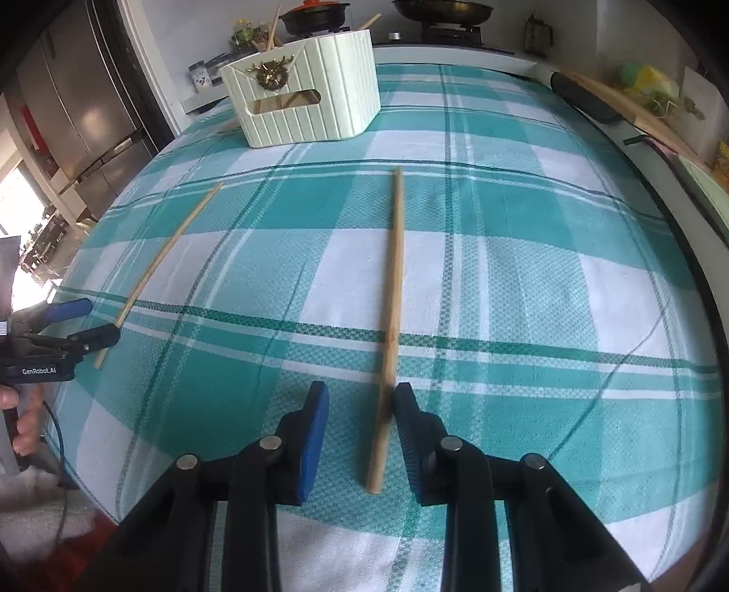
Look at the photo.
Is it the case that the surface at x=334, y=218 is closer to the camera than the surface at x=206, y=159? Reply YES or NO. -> YES
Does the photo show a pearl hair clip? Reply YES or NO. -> NO
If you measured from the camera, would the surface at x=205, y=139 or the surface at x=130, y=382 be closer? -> The surface at x=130, y=382
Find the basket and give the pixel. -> x=310, y=103
